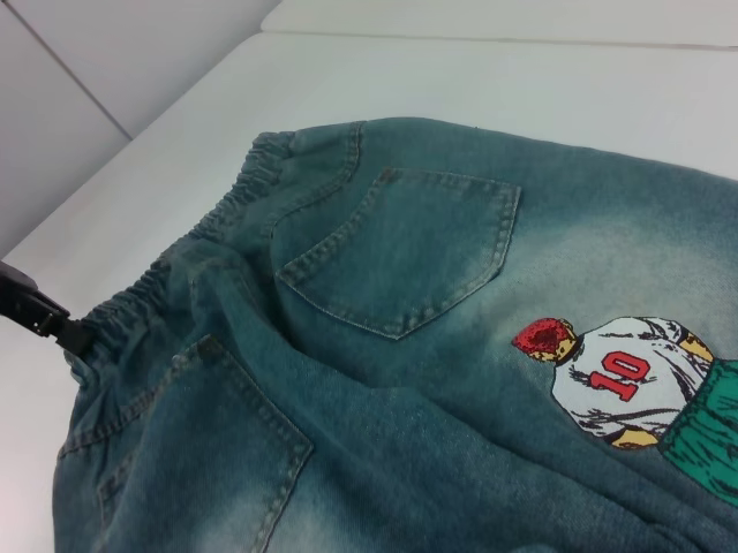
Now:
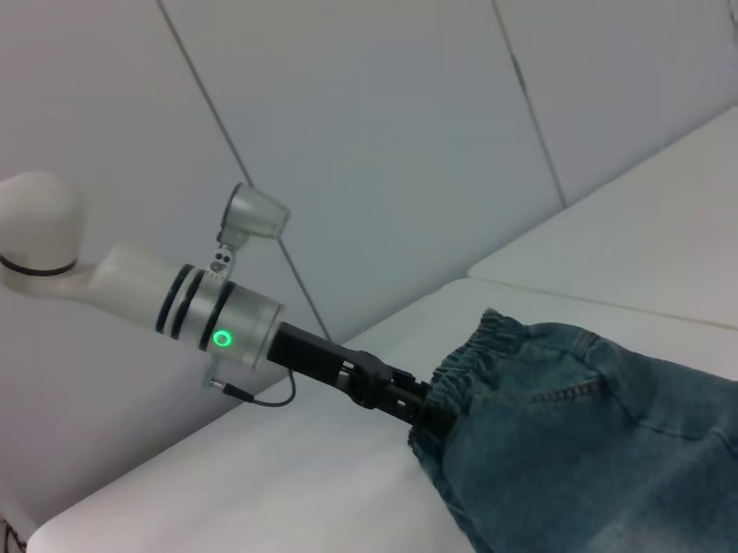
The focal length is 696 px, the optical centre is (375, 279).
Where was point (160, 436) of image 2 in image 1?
out of view
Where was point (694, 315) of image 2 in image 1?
[473, 34]
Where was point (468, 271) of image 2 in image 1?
[262, 23]
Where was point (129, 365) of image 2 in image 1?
out of view
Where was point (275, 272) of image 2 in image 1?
[28, 67]
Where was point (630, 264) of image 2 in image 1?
out of view
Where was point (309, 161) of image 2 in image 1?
out of view
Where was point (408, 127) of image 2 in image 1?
out of view
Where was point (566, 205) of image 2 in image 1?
out of view
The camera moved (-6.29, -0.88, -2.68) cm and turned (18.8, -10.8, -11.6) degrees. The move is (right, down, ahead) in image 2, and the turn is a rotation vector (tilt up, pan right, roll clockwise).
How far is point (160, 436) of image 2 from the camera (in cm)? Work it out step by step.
Match in image 1: out of view, so can't triangulate
Depth by eye ≈ 82.6 cm
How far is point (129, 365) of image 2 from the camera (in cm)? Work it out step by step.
Match in image 1: out of view, so can't triangulate
Depth by eye ≈ 79.5 cm
